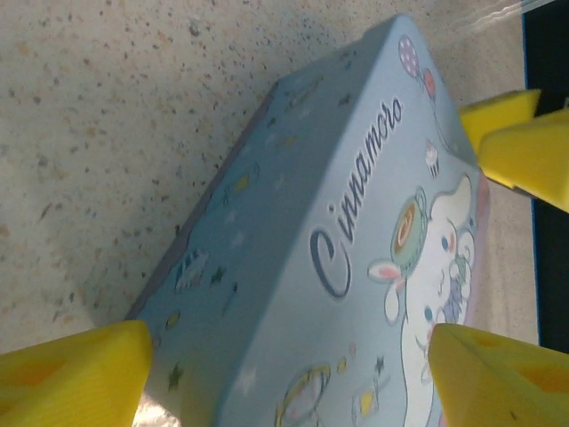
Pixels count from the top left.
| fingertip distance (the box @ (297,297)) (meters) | 0.013 |
